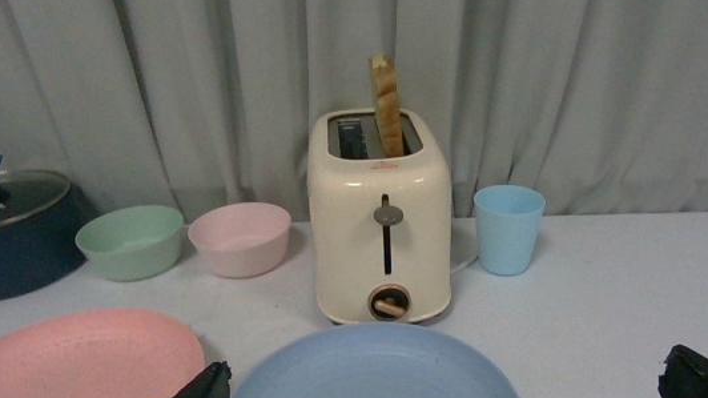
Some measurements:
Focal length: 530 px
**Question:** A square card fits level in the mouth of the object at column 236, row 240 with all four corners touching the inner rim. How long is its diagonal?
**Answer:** ~10.7 cm

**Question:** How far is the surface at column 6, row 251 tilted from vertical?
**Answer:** ~3 deg

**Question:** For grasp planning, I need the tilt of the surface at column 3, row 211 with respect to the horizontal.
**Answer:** ~4 deg

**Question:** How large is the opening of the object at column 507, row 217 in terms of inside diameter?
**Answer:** ~7.0 cm

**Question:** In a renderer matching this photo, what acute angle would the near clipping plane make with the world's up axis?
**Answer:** ~26 deg

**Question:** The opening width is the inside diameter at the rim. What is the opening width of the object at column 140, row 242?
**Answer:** ~10.5 cm

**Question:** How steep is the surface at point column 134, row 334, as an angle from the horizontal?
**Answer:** ~32 deg

